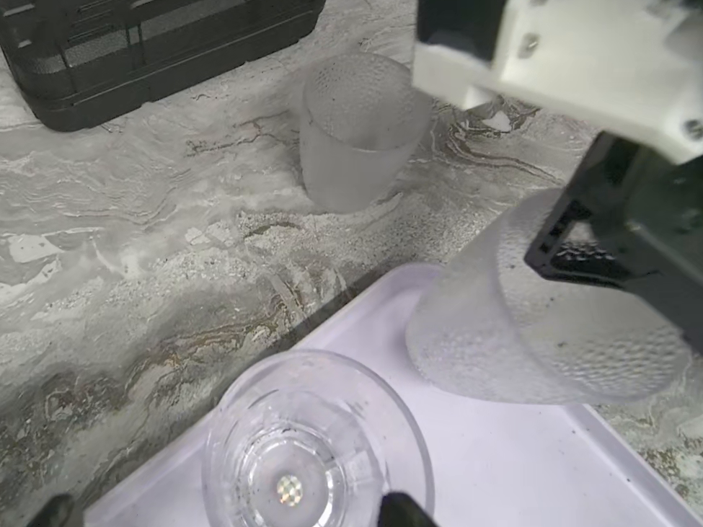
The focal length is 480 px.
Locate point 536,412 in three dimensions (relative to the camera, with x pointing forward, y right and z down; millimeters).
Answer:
(306, 97, 77)

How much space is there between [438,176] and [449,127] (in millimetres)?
47

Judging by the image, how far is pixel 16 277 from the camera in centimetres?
26.7

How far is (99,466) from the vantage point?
238 mm

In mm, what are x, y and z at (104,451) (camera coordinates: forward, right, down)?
(241, -133, 95)

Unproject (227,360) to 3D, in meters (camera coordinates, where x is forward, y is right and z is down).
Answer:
(0.279, -0.075, 0.053)

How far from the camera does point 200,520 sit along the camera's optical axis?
23.6cm

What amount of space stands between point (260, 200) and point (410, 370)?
141 millimetres

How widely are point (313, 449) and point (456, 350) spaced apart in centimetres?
9.1

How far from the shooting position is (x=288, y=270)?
313mm

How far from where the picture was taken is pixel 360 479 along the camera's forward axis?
0.868ft

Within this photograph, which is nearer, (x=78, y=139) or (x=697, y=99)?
(x=697, y=99)

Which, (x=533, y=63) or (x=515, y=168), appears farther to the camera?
(x=515, y=168)

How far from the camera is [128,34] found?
29.2 cm

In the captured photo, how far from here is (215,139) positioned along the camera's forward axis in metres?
0.347

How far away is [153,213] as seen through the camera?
1.014 ft

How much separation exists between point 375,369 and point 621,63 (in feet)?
0.656

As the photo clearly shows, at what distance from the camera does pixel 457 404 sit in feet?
0.979

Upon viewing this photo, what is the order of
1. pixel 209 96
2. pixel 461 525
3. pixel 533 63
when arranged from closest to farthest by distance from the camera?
1. pixel 533 63
2. pixel 461 525
3. pixel 209 96

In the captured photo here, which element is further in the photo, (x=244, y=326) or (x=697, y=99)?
(x=244, y=326)

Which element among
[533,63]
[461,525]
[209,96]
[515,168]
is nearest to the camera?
[533,63]

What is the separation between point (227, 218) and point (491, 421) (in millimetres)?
194

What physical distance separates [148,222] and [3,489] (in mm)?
167
